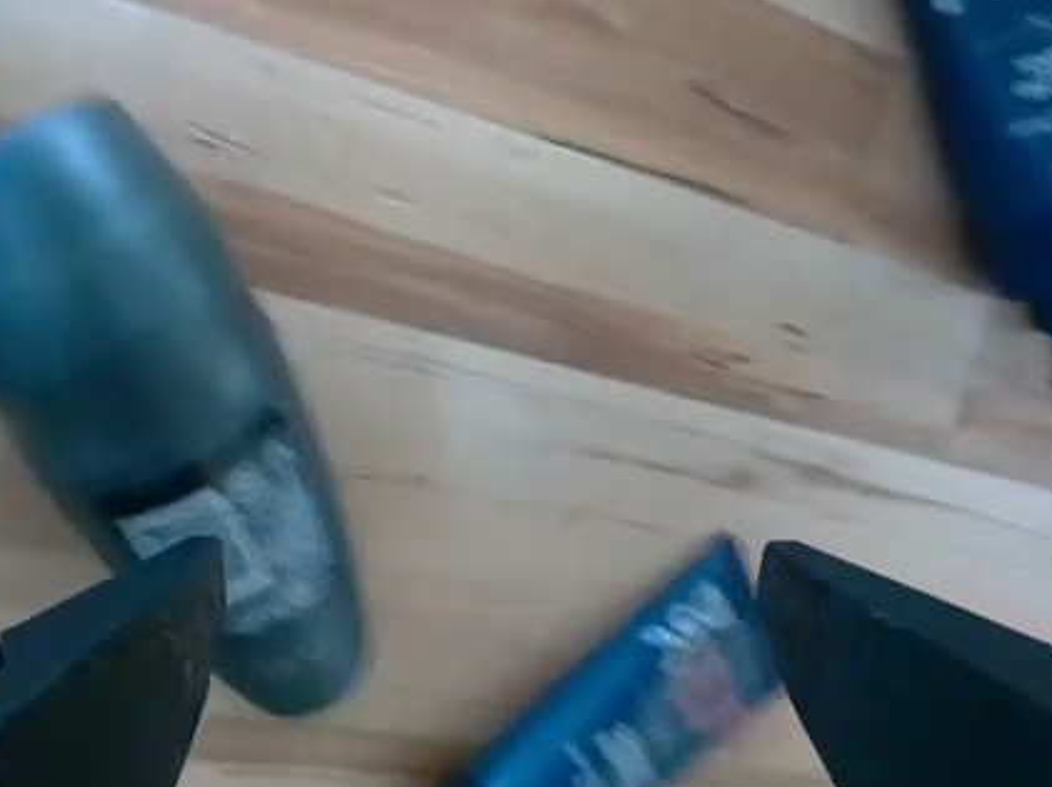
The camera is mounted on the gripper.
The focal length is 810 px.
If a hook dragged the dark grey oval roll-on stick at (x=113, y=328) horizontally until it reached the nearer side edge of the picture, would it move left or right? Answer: Left
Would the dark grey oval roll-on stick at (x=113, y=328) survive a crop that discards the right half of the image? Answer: Yes
